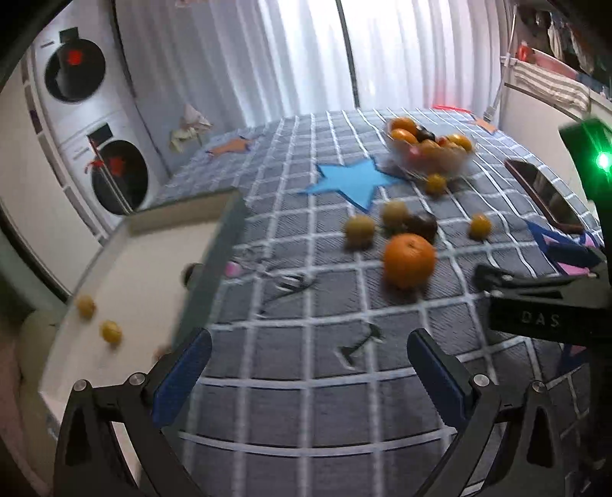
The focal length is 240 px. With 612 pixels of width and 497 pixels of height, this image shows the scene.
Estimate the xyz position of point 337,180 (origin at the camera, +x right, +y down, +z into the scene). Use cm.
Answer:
(3.6, -9.7, 27.2)

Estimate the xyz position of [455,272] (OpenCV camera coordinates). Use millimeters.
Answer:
(114, 8, 157)

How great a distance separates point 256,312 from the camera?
0.545ft

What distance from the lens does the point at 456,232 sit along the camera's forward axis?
0.18 m

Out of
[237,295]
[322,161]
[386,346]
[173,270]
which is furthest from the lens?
[322,161]

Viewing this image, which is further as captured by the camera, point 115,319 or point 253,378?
point 115,319

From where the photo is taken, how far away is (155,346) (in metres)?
0.16

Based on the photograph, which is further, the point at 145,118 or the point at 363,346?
the point at 145,118

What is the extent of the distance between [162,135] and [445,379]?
7.013ft

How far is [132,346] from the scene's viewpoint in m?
0.16

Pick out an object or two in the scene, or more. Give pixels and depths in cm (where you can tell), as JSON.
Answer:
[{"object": "glass bowl", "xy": [428, 152]}, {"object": "dark plum", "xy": [422, 226], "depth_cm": 17.3}, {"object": "white box", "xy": [129, 290], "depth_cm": 20.8}]

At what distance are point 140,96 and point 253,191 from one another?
76.16 inches

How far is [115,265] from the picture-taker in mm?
248

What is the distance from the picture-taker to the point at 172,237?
258mm

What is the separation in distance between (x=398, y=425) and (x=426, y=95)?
1811 millimetres

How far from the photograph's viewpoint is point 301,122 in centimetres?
48.3

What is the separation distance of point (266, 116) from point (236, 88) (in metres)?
0.30

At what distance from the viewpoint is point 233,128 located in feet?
4.72
